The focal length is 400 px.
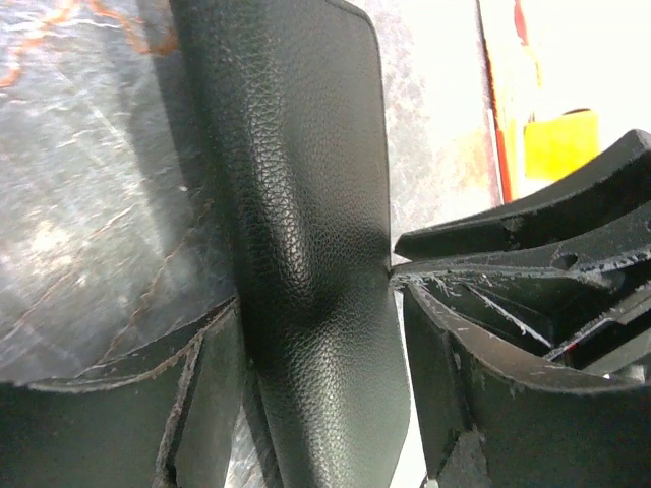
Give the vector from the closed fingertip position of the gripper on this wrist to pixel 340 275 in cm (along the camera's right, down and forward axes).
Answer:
(0.5, -0.7, 0.4)

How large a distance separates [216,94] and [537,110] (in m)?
0.626

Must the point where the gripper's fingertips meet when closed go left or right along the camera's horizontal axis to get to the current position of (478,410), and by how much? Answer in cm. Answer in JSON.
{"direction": "right", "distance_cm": 2.9}

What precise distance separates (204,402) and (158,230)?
0.056 meters

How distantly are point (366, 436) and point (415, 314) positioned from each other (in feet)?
0.257

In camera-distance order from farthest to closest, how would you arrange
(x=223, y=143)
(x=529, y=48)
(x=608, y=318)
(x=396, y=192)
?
(x=529, y=48), (x=396, y=192), (x=608, y=318), (x=223, y=143)

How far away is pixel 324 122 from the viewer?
143mm

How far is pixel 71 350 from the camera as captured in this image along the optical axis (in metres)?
0.104

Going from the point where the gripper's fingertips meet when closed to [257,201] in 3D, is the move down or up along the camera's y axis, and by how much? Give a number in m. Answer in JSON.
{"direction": "up", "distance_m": 0.032}

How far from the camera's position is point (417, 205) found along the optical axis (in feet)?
0.900

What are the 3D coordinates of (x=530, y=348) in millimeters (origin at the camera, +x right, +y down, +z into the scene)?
(93, 48, 186)

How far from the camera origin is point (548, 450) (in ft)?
0.177

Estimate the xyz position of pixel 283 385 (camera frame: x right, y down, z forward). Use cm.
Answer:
(-1.7, 4.9, 13.9)

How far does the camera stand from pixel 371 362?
0.578 ft

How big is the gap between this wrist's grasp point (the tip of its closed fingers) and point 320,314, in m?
0.010

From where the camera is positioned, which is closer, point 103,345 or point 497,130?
point 103,345

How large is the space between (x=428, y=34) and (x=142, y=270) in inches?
10.57

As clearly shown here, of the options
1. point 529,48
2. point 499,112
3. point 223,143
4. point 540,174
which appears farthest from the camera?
point 540,174

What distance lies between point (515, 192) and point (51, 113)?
1.574 ft

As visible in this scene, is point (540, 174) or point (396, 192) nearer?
point (396, 192)

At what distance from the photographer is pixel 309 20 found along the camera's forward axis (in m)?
0.133

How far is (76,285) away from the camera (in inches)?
4.12

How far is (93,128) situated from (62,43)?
0.022 metres

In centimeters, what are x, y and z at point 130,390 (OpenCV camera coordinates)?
(-3.1, 2.3, 6.2)

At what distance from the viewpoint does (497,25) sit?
41.4 centimetres

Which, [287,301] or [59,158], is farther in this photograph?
[287,301]

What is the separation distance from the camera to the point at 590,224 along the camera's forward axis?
0.593 feet
